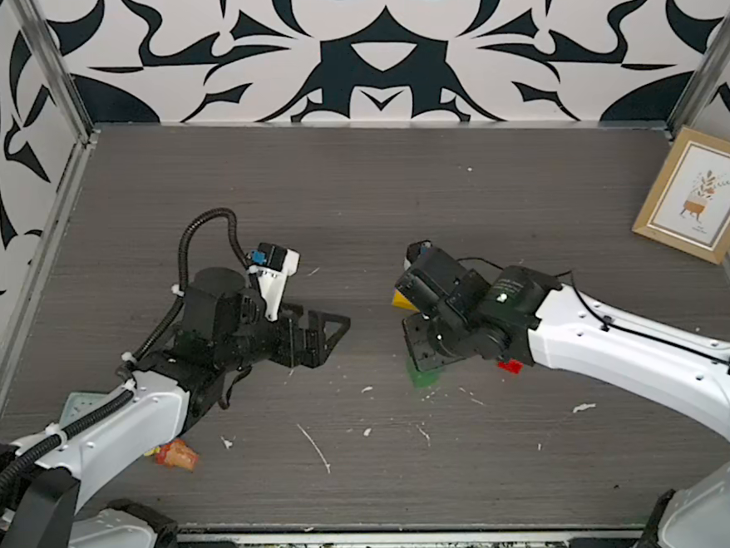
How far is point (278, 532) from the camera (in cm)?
79.7
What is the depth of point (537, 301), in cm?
57.2
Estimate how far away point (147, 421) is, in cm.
56.3
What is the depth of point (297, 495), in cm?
81.8
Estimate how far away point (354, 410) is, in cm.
88.7
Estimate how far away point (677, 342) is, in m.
0.498
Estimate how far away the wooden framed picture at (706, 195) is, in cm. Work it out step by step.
Real size ≈ 19.1 cm
Edges: (683, 251), (728, 139)
Size in the image = √((728 - 683)² + (251 - 139)²) = 121 px
Focal length ≈ 630 px
Distance = focal length × real size / size in the image = 630 × 19.1 / 121 = 99.4 cm
